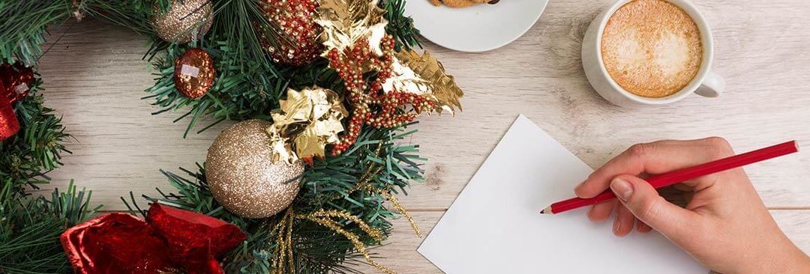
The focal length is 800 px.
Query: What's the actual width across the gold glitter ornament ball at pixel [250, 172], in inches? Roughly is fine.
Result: 2 inches
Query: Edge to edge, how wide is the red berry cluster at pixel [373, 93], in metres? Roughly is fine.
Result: 0.05 metres
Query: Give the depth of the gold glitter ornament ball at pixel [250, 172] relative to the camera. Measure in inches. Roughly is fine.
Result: 19 inches
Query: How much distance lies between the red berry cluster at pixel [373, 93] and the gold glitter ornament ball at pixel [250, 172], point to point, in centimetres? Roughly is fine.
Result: 9 centimetres
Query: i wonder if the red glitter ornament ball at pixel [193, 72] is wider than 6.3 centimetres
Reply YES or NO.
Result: NO
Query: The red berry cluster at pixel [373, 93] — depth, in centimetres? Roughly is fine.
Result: 49 centimetres
